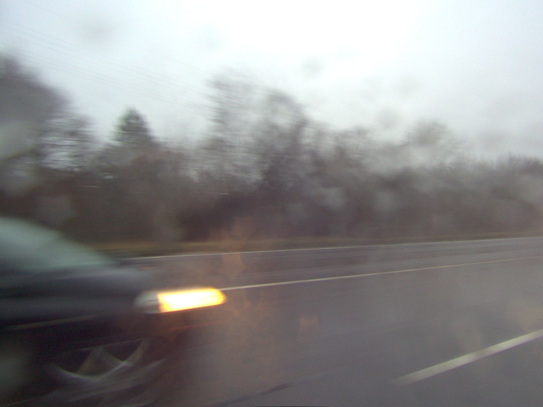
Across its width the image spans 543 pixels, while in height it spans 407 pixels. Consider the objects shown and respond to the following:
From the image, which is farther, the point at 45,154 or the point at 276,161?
the point at 276,161

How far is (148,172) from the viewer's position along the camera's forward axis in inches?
600

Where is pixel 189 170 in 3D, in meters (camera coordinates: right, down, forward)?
(-4.11, -1.61, 17.12)

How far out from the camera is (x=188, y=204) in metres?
18.9

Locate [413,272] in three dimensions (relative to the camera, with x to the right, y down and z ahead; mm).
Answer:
(3386, 1567, 7746)

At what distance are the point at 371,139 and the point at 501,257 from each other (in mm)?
16340

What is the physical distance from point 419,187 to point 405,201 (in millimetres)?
1617

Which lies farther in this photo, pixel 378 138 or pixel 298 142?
pixel 378 138

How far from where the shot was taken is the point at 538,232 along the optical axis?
815 inches

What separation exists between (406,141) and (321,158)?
1740cm

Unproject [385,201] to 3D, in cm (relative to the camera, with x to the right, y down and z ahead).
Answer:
(1185, -18, 3400)

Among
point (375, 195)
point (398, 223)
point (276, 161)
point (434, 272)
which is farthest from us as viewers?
point (375, 195)

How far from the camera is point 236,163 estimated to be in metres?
20.5

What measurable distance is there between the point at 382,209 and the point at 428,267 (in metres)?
26.1

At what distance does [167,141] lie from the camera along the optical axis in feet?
59.4

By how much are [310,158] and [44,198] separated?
13782 millimetres

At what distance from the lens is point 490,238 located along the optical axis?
52.3ft

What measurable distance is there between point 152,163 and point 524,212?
3196 cm

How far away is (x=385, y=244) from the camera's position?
1275 cm

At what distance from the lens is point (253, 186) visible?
18.7 metres

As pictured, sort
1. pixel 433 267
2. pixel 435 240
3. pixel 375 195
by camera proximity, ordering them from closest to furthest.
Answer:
pixel 433 267 < pixel 435 240 < pixel 375 195

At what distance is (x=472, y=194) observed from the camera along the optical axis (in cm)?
2996
